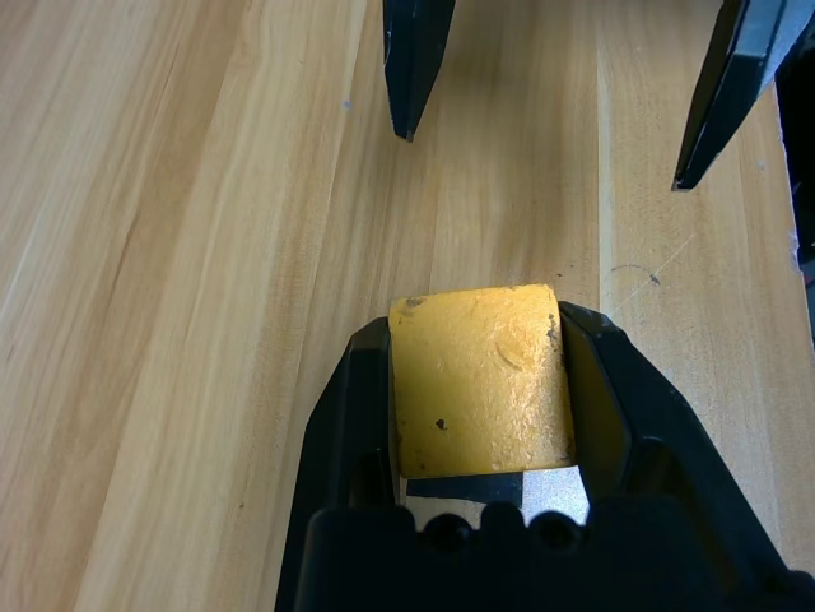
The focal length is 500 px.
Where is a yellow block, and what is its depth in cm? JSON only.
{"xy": [479, 372], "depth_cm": 11.9}
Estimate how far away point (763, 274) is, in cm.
23.4
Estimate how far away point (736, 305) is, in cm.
23.1
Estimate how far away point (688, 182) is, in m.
0.137
